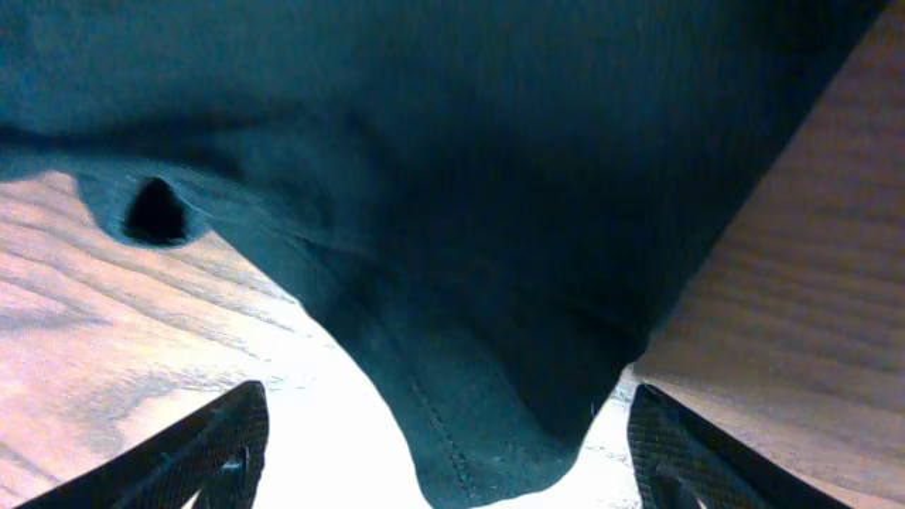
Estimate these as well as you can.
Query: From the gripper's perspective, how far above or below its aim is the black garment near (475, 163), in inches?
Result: 1.8 up
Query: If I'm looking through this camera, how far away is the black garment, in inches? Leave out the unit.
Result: 4.0
